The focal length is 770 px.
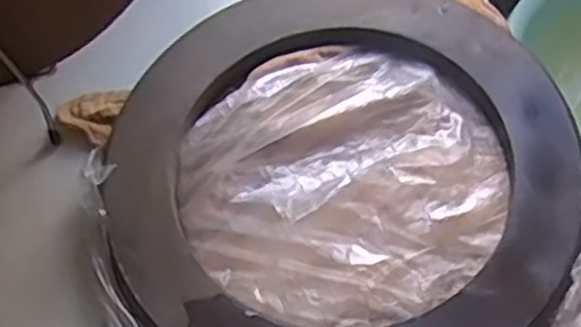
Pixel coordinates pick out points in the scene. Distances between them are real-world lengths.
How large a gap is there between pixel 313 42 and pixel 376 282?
0.170 meters

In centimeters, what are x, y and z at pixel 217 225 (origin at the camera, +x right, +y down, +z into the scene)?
(-4.3, 3.8, 46.2)

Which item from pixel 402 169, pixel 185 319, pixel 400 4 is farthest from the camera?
pixel 400 4

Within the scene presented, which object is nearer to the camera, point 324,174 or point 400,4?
point 324,174

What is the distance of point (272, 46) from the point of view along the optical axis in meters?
0.512

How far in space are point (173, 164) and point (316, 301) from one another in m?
0.125

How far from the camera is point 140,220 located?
450 millimetres

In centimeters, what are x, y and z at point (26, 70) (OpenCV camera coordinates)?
(-15.3, -5.3, 46.8)

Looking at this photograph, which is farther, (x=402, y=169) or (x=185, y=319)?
(x=402, y=169)

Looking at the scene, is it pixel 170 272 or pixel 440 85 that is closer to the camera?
pixel 170 272

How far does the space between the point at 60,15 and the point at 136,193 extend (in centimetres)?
10.7

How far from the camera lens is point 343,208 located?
1.493 feet

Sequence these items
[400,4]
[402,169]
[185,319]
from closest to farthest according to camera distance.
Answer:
[185,319]
[402,169]
[400,4]

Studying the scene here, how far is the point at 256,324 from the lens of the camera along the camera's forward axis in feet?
1.381

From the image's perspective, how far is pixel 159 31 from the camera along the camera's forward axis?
31.44 inches

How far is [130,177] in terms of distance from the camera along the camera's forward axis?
466mm

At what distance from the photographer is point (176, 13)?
799 millimetres

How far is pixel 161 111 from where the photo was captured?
0.493 m

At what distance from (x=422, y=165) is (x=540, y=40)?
42.7cm

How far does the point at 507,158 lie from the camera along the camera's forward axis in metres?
0.470

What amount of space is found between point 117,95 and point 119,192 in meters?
0.085

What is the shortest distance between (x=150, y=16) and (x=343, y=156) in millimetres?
389

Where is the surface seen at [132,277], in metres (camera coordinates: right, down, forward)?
(-0.088, 0.064, 0.434)
